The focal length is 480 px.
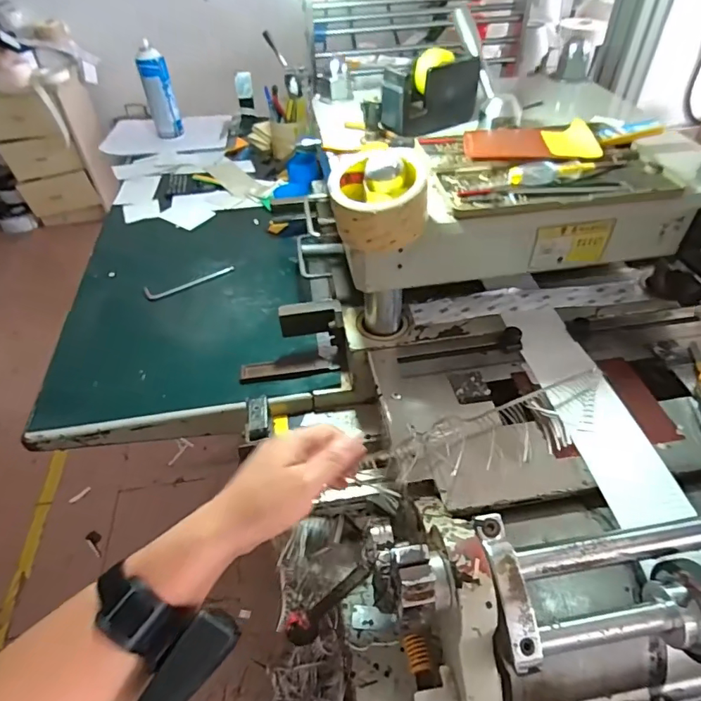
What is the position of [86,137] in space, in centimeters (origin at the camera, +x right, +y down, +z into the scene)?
(-126.6, -102.0, 230.7)

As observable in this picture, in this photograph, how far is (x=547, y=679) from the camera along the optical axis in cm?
37.1

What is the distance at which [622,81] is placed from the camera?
804 mm

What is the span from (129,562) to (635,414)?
0.474 meters

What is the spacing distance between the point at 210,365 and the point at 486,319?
0.361 meters

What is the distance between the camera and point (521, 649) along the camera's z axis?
32.1 centimetres

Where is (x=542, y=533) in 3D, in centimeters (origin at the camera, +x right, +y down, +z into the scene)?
(16.6, 15.9, 41.7)

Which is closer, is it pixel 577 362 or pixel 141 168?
pixel 577 362

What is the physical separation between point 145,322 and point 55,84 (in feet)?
6.405

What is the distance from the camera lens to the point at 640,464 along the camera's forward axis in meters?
0.452

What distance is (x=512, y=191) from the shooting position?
504 millimetres

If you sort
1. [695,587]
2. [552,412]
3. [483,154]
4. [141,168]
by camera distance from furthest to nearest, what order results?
[141,168]
[483,154]
[552,412]
[695,587]

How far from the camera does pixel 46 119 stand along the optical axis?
2.122 meters

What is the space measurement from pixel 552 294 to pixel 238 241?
21.36 inches

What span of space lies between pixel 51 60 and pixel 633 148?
252.6 centimetres

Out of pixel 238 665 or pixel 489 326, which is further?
pixel 238 665

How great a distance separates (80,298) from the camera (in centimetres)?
73.7

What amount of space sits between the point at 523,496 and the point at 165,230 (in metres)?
0.765

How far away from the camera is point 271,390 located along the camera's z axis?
622 millimetres

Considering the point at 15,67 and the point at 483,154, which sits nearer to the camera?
the point at 483,154

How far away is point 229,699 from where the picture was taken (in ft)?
3.802

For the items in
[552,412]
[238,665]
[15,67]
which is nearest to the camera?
[552,412]

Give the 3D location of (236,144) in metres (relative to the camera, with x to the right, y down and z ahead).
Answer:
(-0.269, -0.487, 1.138)
